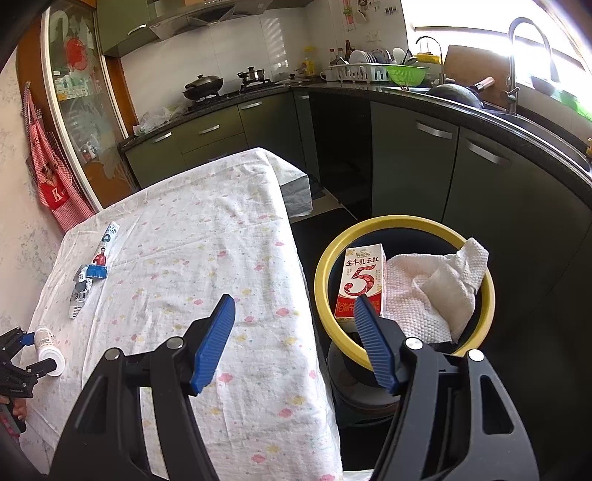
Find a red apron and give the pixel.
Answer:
(52,178)

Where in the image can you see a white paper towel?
(433, 289)

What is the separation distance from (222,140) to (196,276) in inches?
56.48

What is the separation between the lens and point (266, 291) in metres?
0.206

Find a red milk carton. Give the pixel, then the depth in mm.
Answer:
(361, 281), 255 mm

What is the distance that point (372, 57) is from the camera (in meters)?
0.986

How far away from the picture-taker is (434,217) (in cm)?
63.0

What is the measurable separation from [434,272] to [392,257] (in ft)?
0.241

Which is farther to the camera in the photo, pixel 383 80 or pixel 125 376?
pixel 383 80

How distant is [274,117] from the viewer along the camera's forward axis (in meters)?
1.414

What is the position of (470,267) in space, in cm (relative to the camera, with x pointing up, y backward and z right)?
(-3.1, -21.4, 21.6)

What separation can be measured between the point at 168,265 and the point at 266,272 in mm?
136

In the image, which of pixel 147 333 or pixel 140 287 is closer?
pixel 147 333

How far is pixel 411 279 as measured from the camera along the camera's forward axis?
0.262 m

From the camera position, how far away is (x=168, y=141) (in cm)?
126.9

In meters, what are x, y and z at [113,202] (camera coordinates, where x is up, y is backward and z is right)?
(0.233, -1.014, -1.062)

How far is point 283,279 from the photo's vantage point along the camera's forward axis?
213 mm

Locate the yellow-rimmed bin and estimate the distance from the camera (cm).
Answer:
(322, 266), 27.4 cm

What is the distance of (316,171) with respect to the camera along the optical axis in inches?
60.97

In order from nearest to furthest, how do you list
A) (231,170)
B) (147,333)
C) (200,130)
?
(147,333)
(231,170)
(200,130)

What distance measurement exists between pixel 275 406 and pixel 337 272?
0.189 meters
